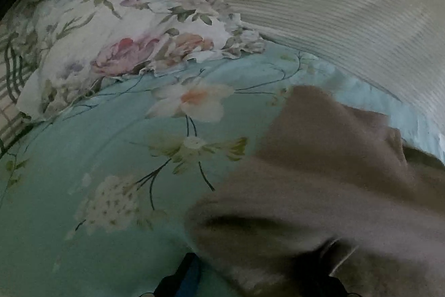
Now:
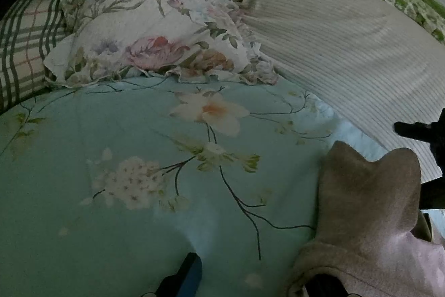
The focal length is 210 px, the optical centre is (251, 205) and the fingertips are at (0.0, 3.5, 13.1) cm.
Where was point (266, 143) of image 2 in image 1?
[254, 120]
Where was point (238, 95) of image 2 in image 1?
[221, 73]
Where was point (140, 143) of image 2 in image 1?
[115, 158]
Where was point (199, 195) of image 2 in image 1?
[176, 204]
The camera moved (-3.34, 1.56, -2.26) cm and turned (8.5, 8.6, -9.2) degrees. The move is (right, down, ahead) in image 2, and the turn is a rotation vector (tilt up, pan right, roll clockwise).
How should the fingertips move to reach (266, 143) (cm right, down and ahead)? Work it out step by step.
Same point in image 1: (254, 120)
Lens distortion: small
Corrected for the turn = (254, 120) rotated by (-8.5, -8.6, 9.2) degrees = (234, 153)
Parallax in x = 234 - 266 = -32 px
Pixels from centre = 234 - 251 = -17 px
Depth = (focal length · move right - pixels from centre · move ahead) / parallax = (210 · (-3.34) - (-17) · (-2.26)) / (-32) = (-701.4 - 38.42) / (-32) = -739.82 / (-32) = 23.1 cm
Right of the camera ≈ 1.7 cm
Down from the camera ≈ -7.1 cm
From the fingertips = (right, down, depth) - fingertips = (1.7, -7.1, 23.1) - (0.0, 3.5, 13.1) = (1.7, -10.6, 10.0) cm
Between the fingers? no
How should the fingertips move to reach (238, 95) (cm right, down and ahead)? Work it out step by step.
Same point in image 1: (221, 73)
Lens distortion: large, but it has little effect on this depth
Corrected for the turn = (221, 73) rotated by (-8.5, -8.6, 9.2) degrees = (210, 105)
Parallax in x = 210 - 238 = -28 px
Pixels from centre = 210 - 251 = -41 px
Depth = (focal length · move right - pixels from centre · move ahead) / parallax = (210 · (-3.34) - (-41) · (-2.26)) / (-28) = (-701.4 - 92.66) / (-28) = -794.06 / (-28) = 28.4 cm
Right of the camera ≈ -1.9 cm
Down from the camera ≈ -16.4 cm
From the fingertips = (right, down, depth) - fingertips = (-1.9, -16.4, 28.4) - (0.0, 3.5, 13.1) = (-1.9, -19.9, 15.3) cm
Between the fingers? no
